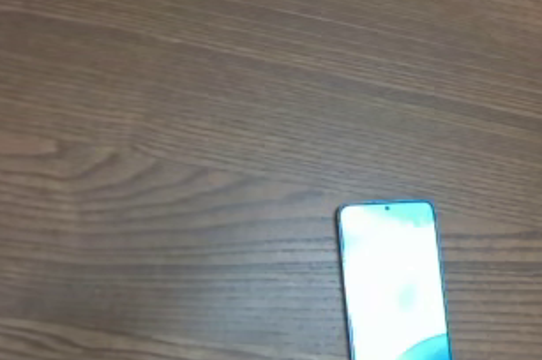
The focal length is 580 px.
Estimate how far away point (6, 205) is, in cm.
37.8
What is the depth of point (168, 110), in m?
0.408
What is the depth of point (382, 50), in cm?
44.9
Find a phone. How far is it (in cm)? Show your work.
Pixel: (385, 228)
Opposite edges: (346, 314), (446, 304)
Size in the image = √((446 − 346)² + (314 − 304)²) = 100 px
Physical size ≈ 7.5 cm
Depth = focal length × physical size / size in the image = 580 × 7.5 / 100 = 43.5 cm
